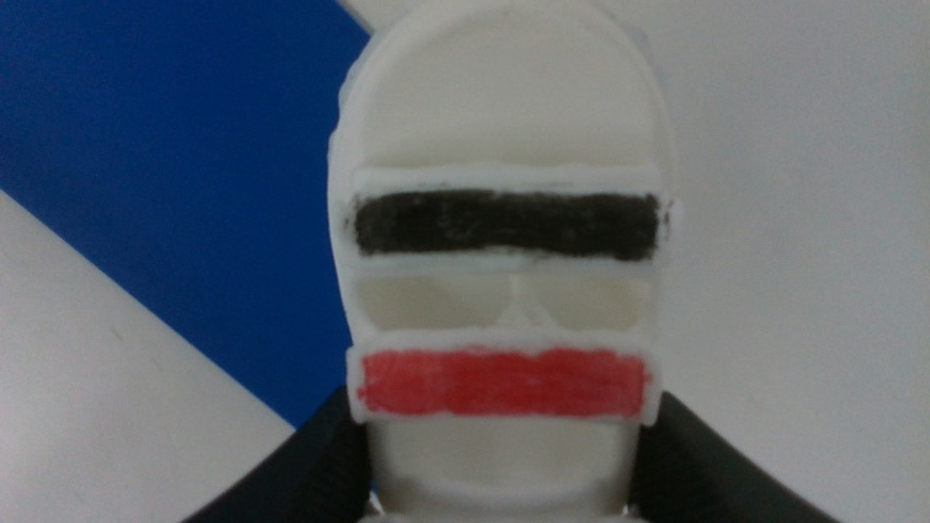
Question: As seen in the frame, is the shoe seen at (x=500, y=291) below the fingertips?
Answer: no

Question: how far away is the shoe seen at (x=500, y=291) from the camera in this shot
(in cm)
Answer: 9.4 centimetres

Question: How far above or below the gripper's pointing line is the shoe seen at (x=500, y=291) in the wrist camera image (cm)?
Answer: 3.5 centimetres up

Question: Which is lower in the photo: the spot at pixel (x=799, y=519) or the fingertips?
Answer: the spot at pixel (x=799, y=519)

